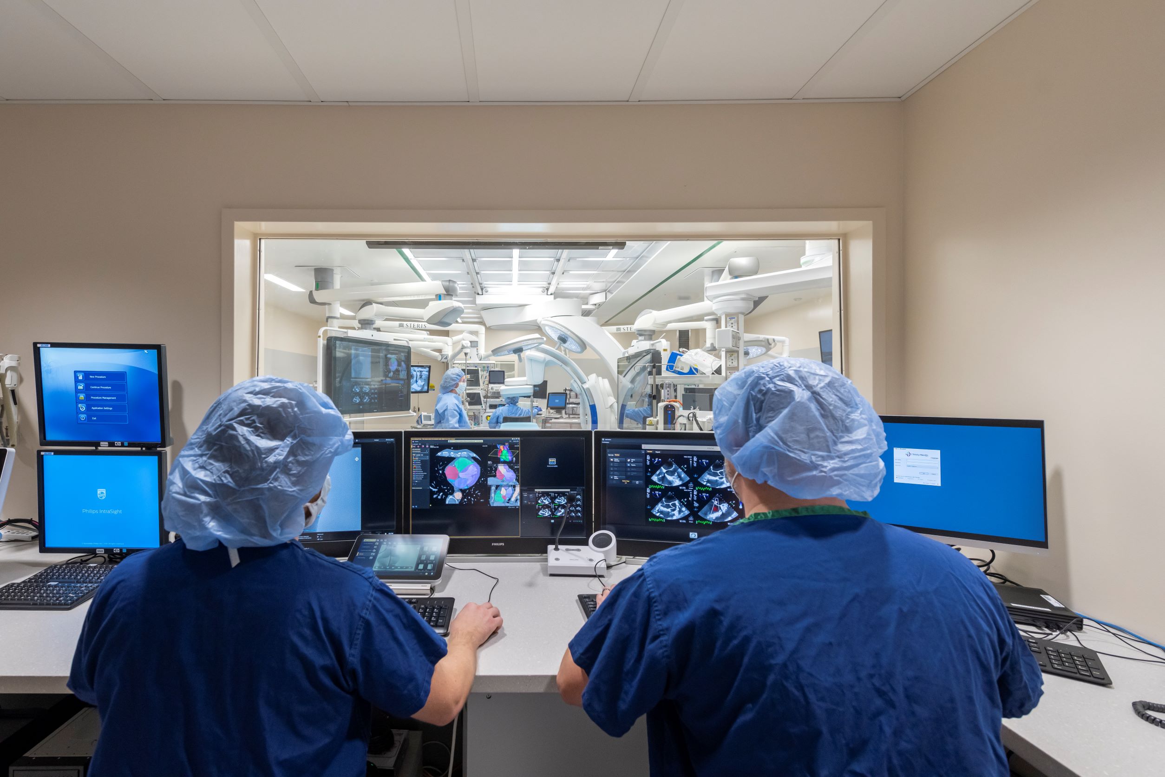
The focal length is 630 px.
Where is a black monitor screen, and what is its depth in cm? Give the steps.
Location: (500, 488)
Edge pixels: (409, 488), (588, 488)
Apparent size = 588 - 409 = 179 px
Real size ≈ 55.9 cm
Depth = focal length · real size / apparent size = 630 · 55.9 / 179 = 196.7 cm
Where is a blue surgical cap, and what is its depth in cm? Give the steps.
Location: (253, 464)
Edge pixels: (183, 536), (325, 396)
Apparent size = √((325 - 183)² + (536 - 396)²) = 199 px
Real size ≈ 33.1 cm
Depth = focal length · real size / apparent size = 630 · 33.1 / 199 = 104.8 cm
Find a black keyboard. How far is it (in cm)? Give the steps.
Location: (1069, 661)
Edge pixels: (1024, 638), (1111, 681)
Apparent size = √((1111 - 1024)² + (681 - 638)²) = 97 px
Real size ≈ 20.5 cm
Depth = focal length · real size / apparent size = 630 · 20.5 / 97 = 133.1 cm
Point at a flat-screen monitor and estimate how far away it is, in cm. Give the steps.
Location: (966, 481)
Edge pixels: (882, 460), (1045, 495)
Apparent size = √((1045 - 882)² + (495 - 460)²) = 167 px
Real size ≈ 43.9 cm
Depth = focal length · real size / apparent size = 630 · 43.9 / 167 = 165.6 cm
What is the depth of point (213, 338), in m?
2.195
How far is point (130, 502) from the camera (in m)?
1.858
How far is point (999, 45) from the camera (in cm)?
179.7
